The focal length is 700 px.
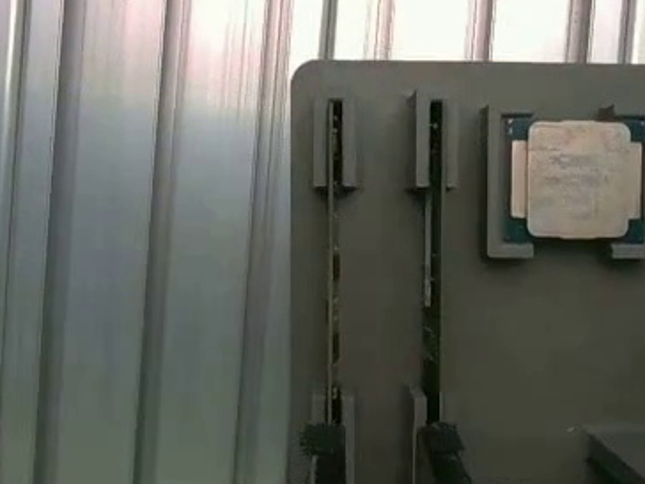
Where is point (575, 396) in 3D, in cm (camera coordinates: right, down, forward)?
(9.9, 6.0, 26.9)

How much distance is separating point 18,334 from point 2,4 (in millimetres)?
130

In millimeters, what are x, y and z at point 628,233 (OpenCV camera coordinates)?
(114, -3, 256)

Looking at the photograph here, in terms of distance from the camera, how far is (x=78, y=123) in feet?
0.905

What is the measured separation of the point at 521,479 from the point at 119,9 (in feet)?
0.794

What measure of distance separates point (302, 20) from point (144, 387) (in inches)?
6.20

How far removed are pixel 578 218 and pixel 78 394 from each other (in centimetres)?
20.4

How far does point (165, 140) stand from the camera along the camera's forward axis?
0.276 metres

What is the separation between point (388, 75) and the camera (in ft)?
0.872

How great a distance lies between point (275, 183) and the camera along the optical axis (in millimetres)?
276

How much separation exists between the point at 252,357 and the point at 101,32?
0.141 m

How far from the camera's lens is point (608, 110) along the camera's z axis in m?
0.259

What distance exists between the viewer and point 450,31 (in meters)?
0.273

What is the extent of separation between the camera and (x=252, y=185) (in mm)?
276

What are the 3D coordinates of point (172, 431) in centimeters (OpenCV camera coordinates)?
(-5.9, 7.5, 28.0)

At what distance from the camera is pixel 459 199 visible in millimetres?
266

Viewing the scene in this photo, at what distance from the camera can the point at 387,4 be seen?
27.3 centimetres

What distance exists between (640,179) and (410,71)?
0.312 ft
